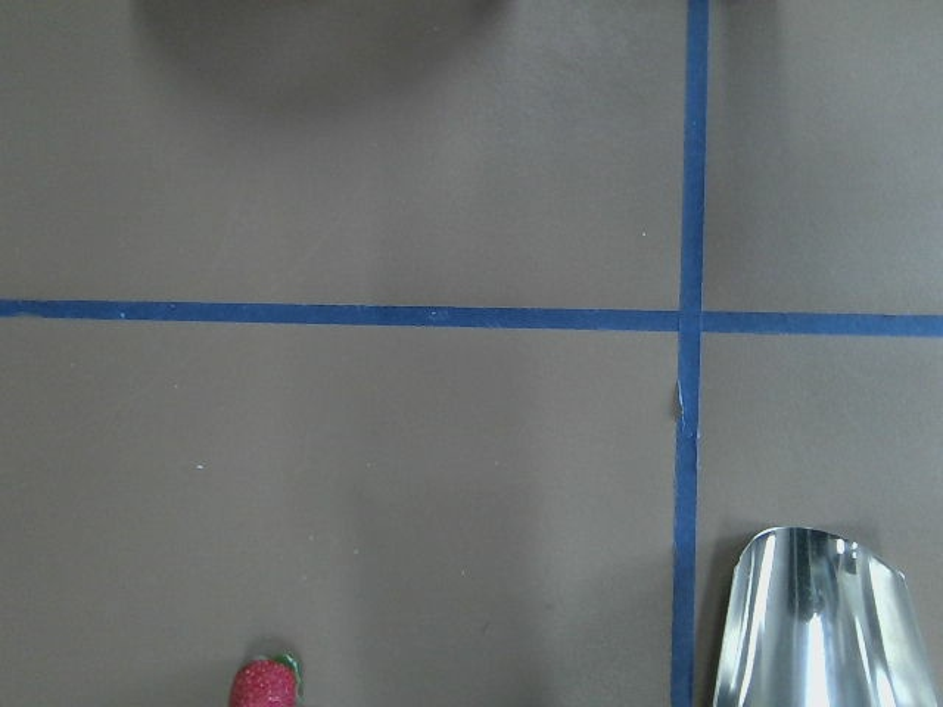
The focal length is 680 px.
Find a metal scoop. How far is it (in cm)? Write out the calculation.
Position in the image: (818, 619)
Opposite edges: (725, 617), (914, 617)
Span in the image = 914 - 725 = 189 px
True span ≈ 8.2 cm
Depth = focal length · true span / span in the image = 680 · 8.2 / 189 = 29.5 cm
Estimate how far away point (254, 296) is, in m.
0.351
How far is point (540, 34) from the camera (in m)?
0.338
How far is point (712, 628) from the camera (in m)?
0.324
